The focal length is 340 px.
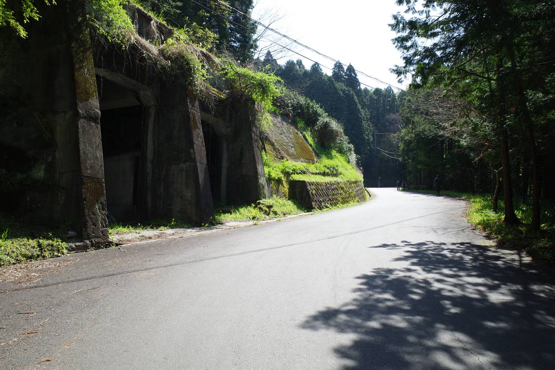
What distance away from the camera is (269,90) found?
47.7 feet

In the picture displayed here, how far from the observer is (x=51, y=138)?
724cm

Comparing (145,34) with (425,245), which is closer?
(425,245)

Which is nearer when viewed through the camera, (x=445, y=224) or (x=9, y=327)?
(x=9, y=327)

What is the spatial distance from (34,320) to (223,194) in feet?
39.5

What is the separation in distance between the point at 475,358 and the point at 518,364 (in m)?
0.31

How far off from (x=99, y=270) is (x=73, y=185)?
269 cm

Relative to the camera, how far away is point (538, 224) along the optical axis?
26.8ft

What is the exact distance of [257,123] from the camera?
643 inches

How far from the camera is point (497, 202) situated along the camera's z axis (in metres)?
13.2

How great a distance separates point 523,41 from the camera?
21.4 feet

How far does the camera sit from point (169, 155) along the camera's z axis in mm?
11328

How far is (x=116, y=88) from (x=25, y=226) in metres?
6.20

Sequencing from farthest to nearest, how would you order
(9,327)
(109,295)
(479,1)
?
(479,1) → (109,295) → (9,327)

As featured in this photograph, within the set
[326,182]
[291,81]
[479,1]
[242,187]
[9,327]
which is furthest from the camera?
[291,81]

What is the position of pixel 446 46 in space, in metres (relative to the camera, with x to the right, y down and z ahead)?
(3.40, -2.80, 6.81)

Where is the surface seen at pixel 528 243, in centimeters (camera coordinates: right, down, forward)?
(537, 126, 724)

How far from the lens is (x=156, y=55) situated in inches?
410

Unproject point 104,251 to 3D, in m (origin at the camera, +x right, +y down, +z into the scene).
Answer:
(-3.39, 1.31, 6.62)

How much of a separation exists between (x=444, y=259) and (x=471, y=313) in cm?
266

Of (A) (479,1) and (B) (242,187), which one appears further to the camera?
(B) (242,187)

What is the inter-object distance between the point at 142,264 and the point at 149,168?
254 inches

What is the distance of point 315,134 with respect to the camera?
28.8 metres
